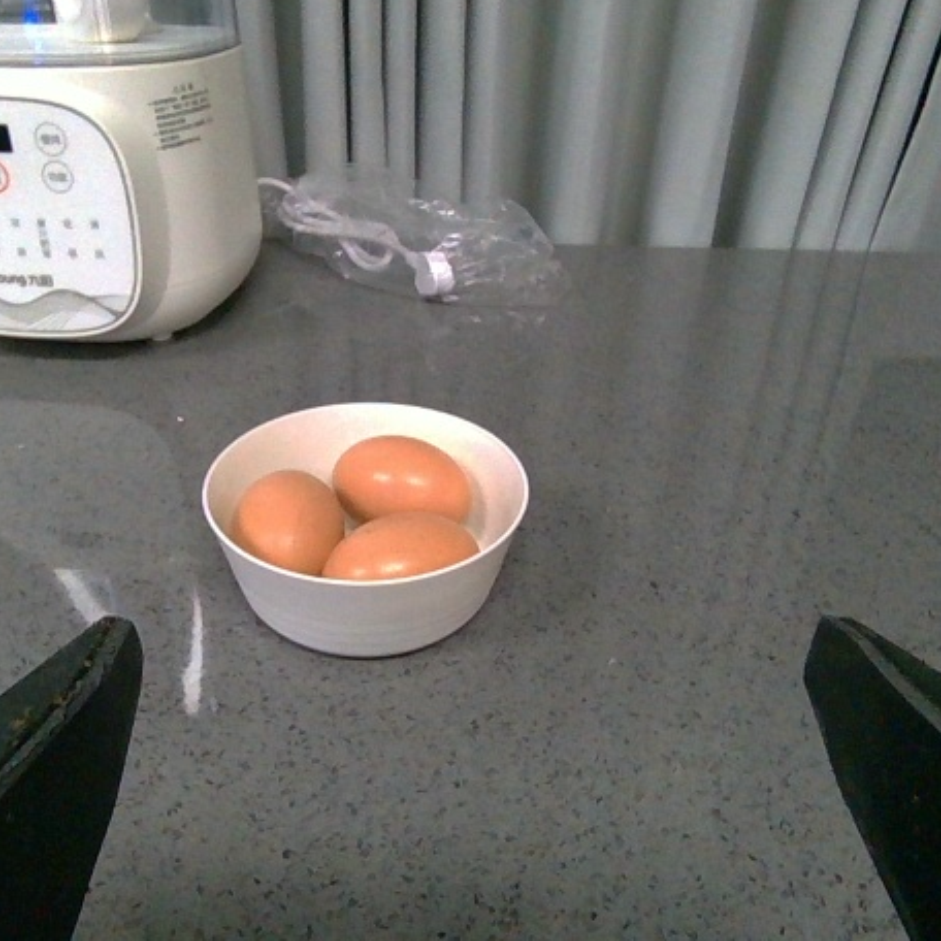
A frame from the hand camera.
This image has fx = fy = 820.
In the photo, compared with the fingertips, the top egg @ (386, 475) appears higher.
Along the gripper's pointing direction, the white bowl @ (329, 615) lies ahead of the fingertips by 129 millimeters.
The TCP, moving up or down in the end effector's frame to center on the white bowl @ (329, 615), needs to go 109 millimeters down.
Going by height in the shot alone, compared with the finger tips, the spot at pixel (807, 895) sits lower.
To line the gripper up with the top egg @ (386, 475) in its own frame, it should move 11 millimeters left and 99 millimeters down.
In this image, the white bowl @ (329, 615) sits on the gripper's left.
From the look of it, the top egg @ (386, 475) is 323 millimeters from the camera.
